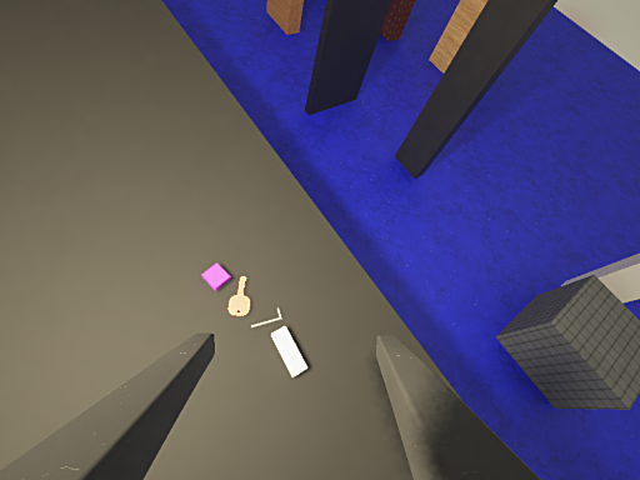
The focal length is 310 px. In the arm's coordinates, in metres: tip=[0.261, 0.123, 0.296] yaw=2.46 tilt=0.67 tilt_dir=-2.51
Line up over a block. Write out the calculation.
Block: pixel (289, 351)
Where the gripper would land if lowered vertically: (264, 380)
Error right in the image ≈ 0.026 m
Error up in the image ≈ 0.033 m
Image right, in the arm's axes = (cos(yaw), sin(yaw)) = (cos(2.46), sin(2.46)) = (-0.777, 0.630)
Image up, in the arm's axes = (-sin(yaw), cos(yaw)) = (-0.630, -0.777)
Move = error right × image right + error up × image up = 0.026 × (-0.777, 0.630) + 0.033 × (-0.630, -0.777) = (-0.041, -0.009) m
New position = tip + move = (0.261, 0.123) + (-0.041, -0.009) = (0.220, 0.114) m
Length of the move = √((-0.041)² + (-0.009)²) = 0.042 m
Lined up before the move (within 0.02 m)? 0.042 ≥ 0.02, so no
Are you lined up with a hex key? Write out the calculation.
Hex key: pixel (269, 320)
Where the gripper would land if lowered vertically: (264, 380)
Error right in the image ≈ -0.001 m
Error up in the image ≈ 0.073 m
Image right, in the arm's axes = (cos(yaw), sin(yaw)) = (cos(2.46), sin(2.46)) = (-0.777, 0.630)
Image up, in the arm's axes = (-sin(yaw), cos(yaw)) = (-0.630, -0.777)
Move = error right × image right + error up × image up = -0.001 × (-0.777, 0.630) + 0.073 × (-0.630, -0.777) = (-0.045, -0.057) m
New position = tip + move = (0.261, 0.123) + (-0.045, -0.057) = (0.216, 0.066) m
Length of the move = √((-0.045)² + (-0.057)²) = 0.073 m
Lined up (within 0.02 m)? 0.073 ≥ 0.02, so no
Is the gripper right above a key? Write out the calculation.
Key: pixel (239, 301)
Where the gripper would land if lowered vertically: (264, 380)
Error right in the image ≈ -0.042 m
Error up in the image ≈ 0.095 m
Image right, in the arm's axes = (cos(yaw), sin(yaw)) = (cos(2.46), sin(2.46)) = (-0.777, 0.630)
Image up, in the arm's axes = (-sin(yaw), cos(yaw)) = (-0.630, -0.777)
Move = error right × image right + error up × image up = -0.042 × (-0.777, 0.630) + 0.095 × (-0.630, -0.777) = (-0.027, -0.100) m
New position = tip + move = (0.261, 0.123) + (-0.027, -0.100) = (0.234, 0.023) m
Length of the move = √((-0.027)² + (-0.100)²) = 0.104 m
Lined up (within 0.02 m)? 0.104 ≥ 0.02, so no
